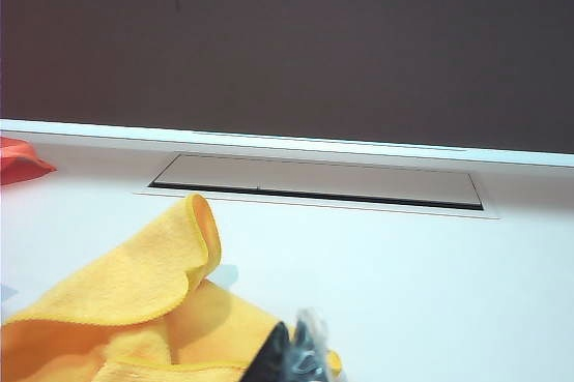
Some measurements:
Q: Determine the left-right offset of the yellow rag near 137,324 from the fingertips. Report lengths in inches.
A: 4.6 in left.
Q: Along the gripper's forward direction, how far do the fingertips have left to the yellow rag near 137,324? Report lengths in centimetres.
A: About 12.8 cm.
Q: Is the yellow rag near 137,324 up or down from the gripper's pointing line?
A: Down.
